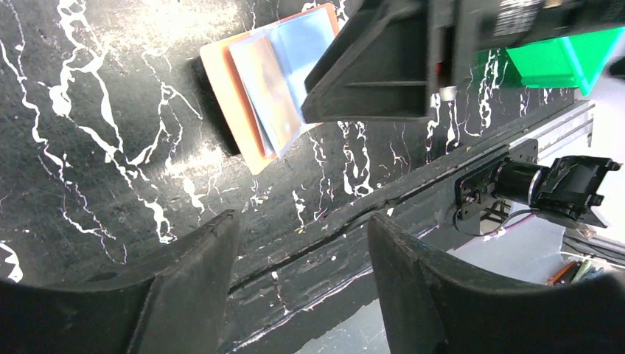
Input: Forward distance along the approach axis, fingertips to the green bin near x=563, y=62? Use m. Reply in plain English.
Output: 0.290 metres forward.
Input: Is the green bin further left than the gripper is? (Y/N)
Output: N
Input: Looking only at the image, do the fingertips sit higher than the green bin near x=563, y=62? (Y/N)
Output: N.
